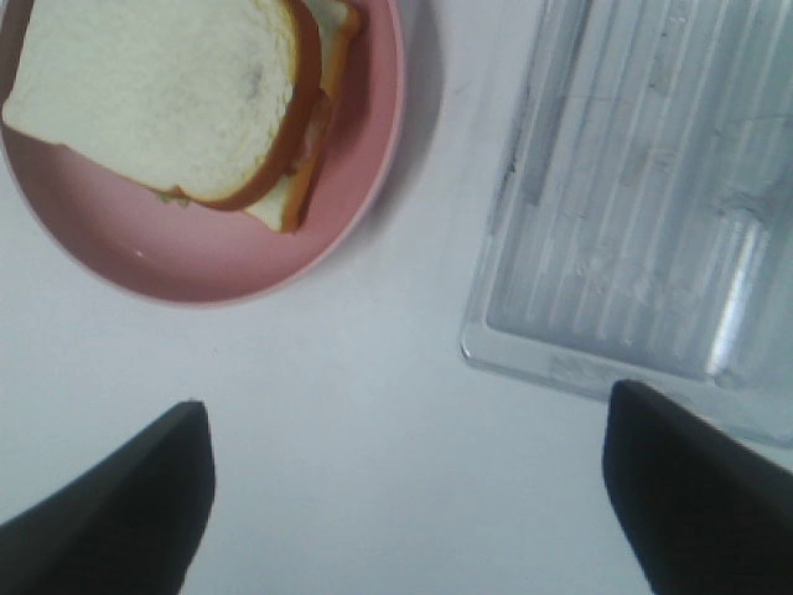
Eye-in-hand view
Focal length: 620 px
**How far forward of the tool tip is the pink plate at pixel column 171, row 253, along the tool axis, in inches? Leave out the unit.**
7.8

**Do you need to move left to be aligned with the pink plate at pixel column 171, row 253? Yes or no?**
yes

